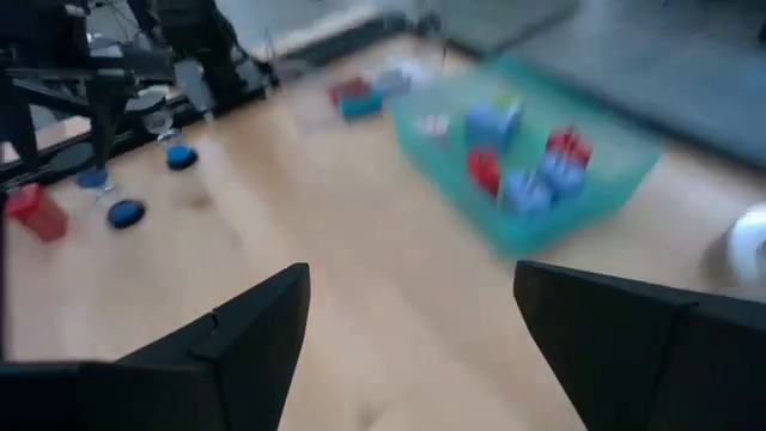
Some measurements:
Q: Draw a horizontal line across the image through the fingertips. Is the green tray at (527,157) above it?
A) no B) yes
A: B)
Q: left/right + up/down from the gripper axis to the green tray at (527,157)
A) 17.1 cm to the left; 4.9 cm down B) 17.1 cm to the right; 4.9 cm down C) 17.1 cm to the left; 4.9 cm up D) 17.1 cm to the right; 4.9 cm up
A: B)
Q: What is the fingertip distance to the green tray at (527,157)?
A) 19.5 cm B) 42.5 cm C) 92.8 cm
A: B)
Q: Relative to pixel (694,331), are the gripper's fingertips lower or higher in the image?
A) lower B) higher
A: B)
